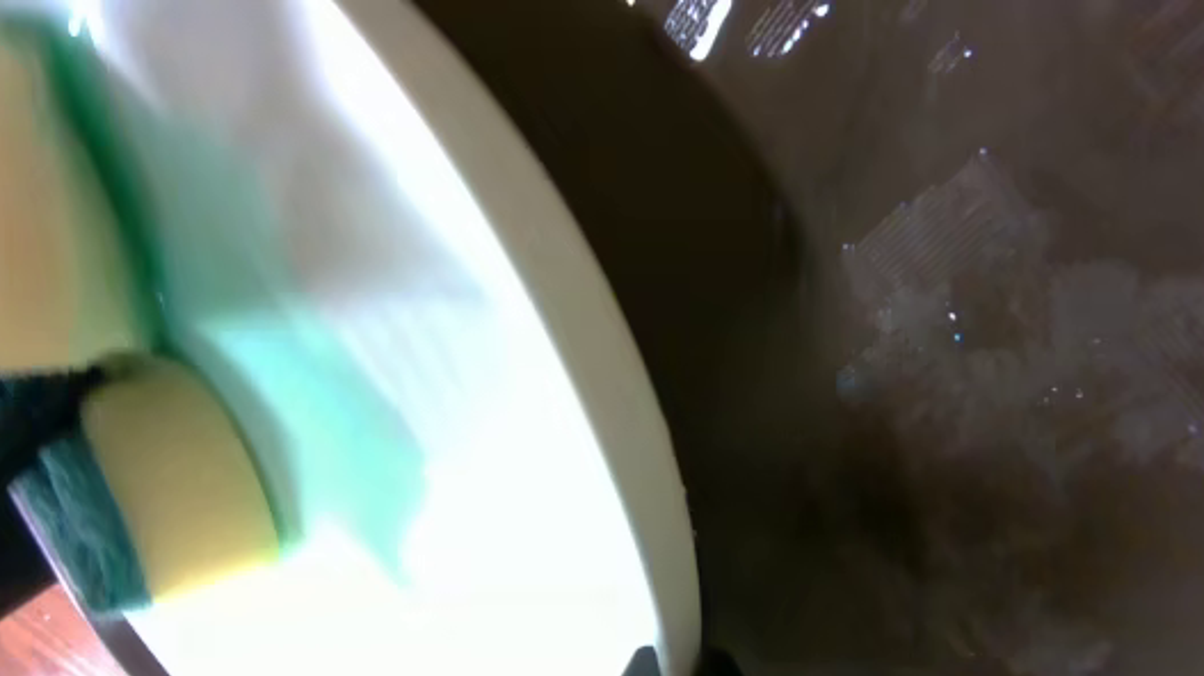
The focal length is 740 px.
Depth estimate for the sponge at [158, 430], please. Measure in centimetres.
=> 13.3 centimetres
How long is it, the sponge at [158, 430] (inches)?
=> 1.7 inches
